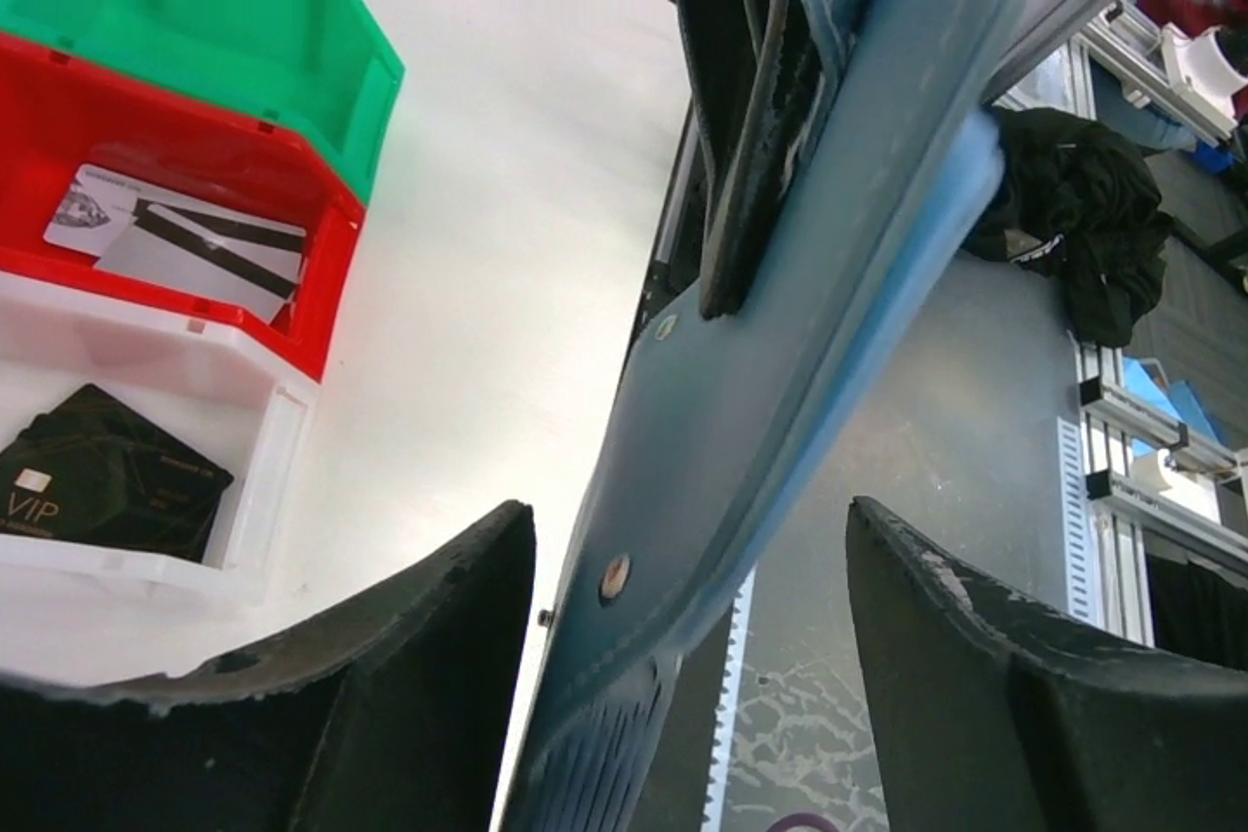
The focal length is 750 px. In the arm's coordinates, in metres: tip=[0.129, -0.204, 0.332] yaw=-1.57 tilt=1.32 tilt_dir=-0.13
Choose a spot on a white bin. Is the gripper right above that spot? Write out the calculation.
White bin: at (45, 337)
Going straight down, the gripper lands at: (434, 661)
Error right in the picture ≈ -0.202 m
Error up in the picture ≈ 0.135 m
Picture right, in the arm's axes = (cos(yaw), sin(yaw)) = (cos(-1.57), sin(-1.57)) = (0.001, -1.000)
Picture up, in the arm's axes = (-sin(yaw), cos(yaw)) = (1.000, 0.001)
Move = error right * picture right + error up * picture up = -0.202 * (0.001, -1.000) + 0.135 * (1.000, 0.001) = (0.135, 0.202) m
New position = tip + move = (0.129, -0.204) + (0.135, 0.202) = (0.264, -0.002) m
Length of the move = sqrt(0.135^2 + 0.202^2) = 0.243 m
Lined up (within 0.02 m)? 0.243 >= 0.02, so no
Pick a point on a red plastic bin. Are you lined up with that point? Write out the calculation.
Red plastic bin: at (51, 113)
Going straight down, the gripper lands at: (434, 661)
Error right in the picture ≈ -0.229 m
Error up in the picture ≈ 0.254 m
Picture right, in the arm's axes = (cos(yaw), sin(yaw)) = (cos(-1.57), sin(-1.57)) = (0.001, -1.000)
Picture up, in the arm's axes = (-sin(yaw), cos(yaw)) = (1.000, 0.001)
Move = error right * picture right + error up * picture up = -0.229 * (0.001, -1.000) + 0.254 * (1.000, 0.001) = (0.254, 0.229) m
New position = tip + move = (0.129, -0.204) + (0.254, 0.229) = (0.383, 0.025) m
Length of the move = sqrt(0.254^2 + 0.229^2) = 0.342 m
Lined up (within 0.02 m)? 0.342 >= 0.02, so no
